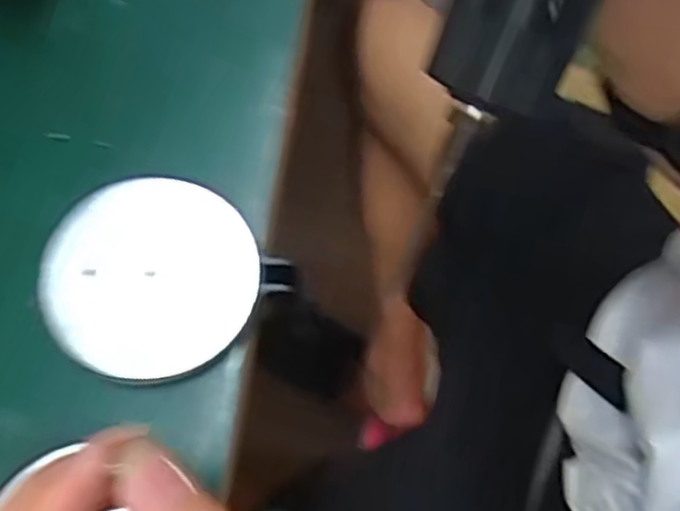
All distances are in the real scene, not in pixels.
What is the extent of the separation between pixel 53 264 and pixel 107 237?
0.027 m

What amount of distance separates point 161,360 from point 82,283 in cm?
5.2

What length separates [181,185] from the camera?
33.5 centimetres

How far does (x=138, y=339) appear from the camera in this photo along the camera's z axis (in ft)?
1.034

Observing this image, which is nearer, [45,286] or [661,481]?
[45,286]

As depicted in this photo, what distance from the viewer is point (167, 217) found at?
1.085 ft

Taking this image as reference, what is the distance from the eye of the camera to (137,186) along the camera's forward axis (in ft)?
1.099

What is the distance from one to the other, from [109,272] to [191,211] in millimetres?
47

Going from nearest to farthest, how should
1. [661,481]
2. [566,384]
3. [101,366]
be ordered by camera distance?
[101,366] → [661,481] → [566,384]

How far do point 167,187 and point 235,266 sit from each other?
0.171ft

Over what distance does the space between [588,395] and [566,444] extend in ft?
0.109

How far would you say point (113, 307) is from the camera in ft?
1.047

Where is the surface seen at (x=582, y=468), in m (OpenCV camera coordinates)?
(0.139, 0.122, 0.407)

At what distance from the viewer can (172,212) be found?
332 millimetres

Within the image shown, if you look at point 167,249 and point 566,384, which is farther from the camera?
point 566,384

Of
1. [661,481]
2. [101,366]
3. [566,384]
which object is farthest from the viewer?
[566,384]

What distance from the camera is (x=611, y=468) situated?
408 mm

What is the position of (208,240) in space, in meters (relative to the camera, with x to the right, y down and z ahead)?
(-0.062, -0.007, 0.328)

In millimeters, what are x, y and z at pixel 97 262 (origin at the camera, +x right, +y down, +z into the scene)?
(-113, 3, 325)

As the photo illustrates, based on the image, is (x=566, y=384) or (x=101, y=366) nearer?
(x=101, y=366)

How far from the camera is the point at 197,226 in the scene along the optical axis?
329 mm

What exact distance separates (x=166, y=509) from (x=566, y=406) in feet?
1.112

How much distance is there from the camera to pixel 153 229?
0.329 m
